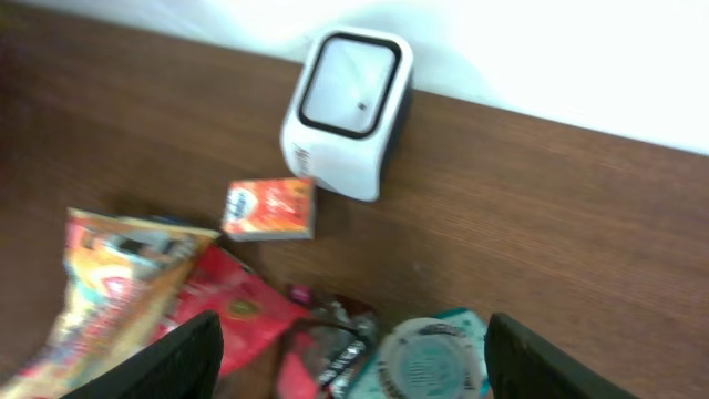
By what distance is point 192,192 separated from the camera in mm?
370

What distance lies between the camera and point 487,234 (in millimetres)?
303

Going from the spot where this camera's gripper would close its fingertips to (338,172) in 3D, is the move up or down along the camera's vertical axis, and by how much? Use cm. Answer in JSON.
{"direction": "up", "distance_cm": 5.7}

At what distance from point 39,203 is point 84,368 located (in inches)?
9.42

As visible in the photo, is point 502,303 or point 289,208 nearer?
point 502,303

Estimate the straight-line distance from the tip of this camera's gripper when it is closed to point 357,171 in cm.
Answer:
21.3

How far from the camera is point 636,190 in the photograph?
0.30m

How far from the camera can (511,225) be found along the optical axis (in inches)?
11.95

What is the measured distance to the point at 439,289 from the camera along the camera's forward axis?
288 millimetres

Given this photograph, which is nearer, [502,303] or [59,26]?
[502,303]

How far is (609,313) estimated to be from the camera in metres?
0.26

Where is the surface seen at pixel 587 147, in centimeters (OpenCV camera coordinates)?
(21.6, -4.6, 32.5)

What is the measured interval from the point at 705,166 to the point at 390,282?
284mm

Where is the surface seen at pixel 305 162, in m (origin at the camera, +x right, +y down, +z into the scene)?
(-0.041, -0.032, 0.319)

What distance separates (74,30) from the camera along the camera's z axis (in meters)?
0.54

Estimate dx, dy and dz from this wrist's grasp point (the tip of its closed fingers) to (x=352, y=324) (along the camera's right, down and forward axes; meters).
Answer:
(0.001, 0.060, 0.174)

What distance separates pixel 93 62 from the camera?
0.50 m

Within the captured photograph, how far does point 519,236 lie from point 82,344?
342 millimetres

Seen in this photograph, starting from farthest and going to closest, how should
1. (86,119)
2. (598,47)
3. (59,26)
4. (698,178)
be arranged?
(59,26)
(86,119)
(698,178)
(598,47)

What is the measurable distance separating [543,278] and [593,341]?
0.172 ft

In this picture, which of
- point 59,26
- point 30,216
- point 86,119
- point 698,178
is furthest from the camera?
point 59,26

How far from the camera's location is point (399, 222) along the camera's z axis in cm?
32.0

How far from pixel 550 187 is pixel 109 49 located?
23.19 inches

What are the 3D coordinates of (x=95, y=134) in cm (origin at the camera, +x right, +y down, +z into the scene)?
(-30.9, -7.7, 43.0)

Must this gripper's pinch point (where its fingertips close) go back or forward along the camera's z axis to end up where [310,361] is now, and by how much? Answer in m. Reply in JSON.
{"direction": "forward", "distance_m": 0.159}

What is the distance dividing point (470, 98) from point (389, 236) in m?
0.17
